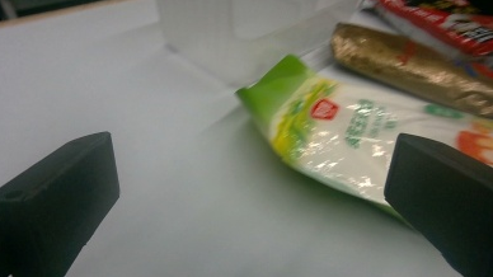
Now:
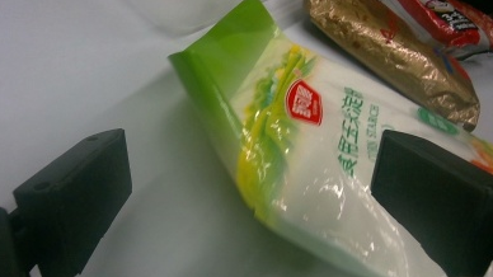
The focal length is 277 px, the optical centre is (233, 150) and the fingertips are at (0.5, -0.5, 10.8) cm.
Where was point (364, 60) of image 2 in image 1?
[386, 80]
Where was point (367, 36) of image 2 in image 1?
[384, 63]
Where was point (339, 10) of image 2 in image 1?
[359, 50]
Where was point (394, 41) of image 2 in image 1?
[410, 62]
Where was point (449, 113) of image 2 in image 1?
[480, 109]
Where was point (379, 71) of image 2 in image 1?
[402, 87]
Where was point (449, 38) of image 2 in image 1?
[474, 50]
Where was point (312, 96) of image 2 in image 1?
[332, 106]
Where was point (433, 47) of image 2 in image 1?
[456, 60]
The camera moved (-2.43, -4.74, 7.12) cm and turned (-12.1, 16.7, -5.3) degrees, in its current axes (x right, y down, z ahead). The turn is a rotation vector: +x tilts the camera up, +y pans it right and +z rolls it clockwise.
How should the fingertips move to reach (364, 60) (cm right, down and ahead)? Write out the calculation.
Match in image 1: (386, 80)
Lens distortion: small
Without the rotation = (386, 80) rotated by (12.1, -16.7, 5.3) degrees = (307, 36)
Parallax in x = 307 - 364 = -57 px
Pixels from centre = 307 - 233 = 74 px
Depth = (focal length * move right - pixels from centre * move ahead) / parallax = (277 * (-2.43) - 74 * 7.12) / (-57) = (-673.11 - 526.88) / (-57) = -1199.99 / (-57) = 21.1 cm
Right of the camera = (x - centre x) * depth / focal length = (364 - 233) * 21.1 / 277 = 10.0 cm
Down from the camera = (y - centre y) * depth / focal length = (60 - 150) * 21.1 / 277 = -6.9 cm
From the fingertips = (right, down, depth) - fingertips = (10.0, -6.9, 21.1) - (0.5, -0.5, 10.8) = (9.5, -6.4, 10.3) cm
Between the fingers? no
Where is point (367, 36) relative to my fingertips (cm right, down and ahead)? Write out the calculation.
Match in image 1: (384, 63)
Lens distortion: small
Without the rotation = (384, 63) rotated by (12.1, -16.7, 5.3) degrees = (309, 18)
Parallax in x = 309 - 367 = -58 px
Pixels from centre = 309 - 233 = 76 px
Depth = (focal length * move right - pixels from centre * move ahead) / parallax = (277 * (-2.43) - 76 * 7.12) / (-58) = (-673.11 - 541.12) / (-58) = -1214.23 / (-58) = 20.9 cm
Right of the camera = (x - centre x) * depth / focal length = (367 - 233) * 20.9 / 277 = 10.1 cm
Down from the camera = (y - centre y) * depth / focal length = (36 - 150) * 20.9 / 277 = -8.6 cm
From the fingertips = (right, down, depth) - fingertips = (10.1, -8.6, 20.9) - (0.5, -0.5, 10.8) = (9.6, -8.1, 10.1) cm
Between the fingers? no
